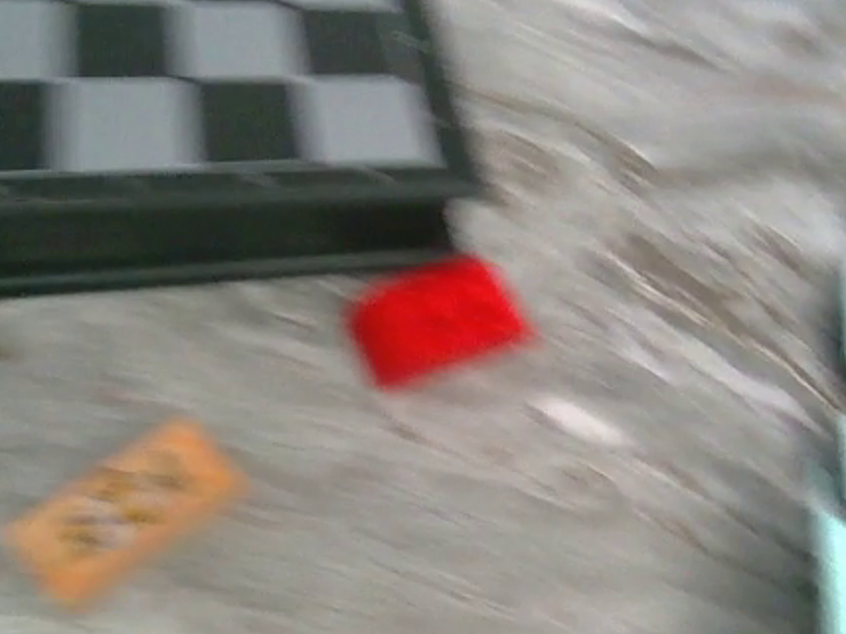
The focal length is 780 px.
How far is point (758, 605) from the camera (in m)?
0.262
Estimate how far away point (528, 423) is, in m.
0.278
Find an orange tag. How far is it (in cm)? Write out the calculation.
Pixel: (121, 504)
Edges: (32, 572), (218, 448)
Size in pixels = √((218 - 32)² + (572 - 448)²) = 224 px
Physical size ≈ 6.0 cm
Distance = focal length × physical size / size in pixels = 780 × 6.0 / 224 = 20.9 cm
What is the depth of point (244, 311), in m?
0.277
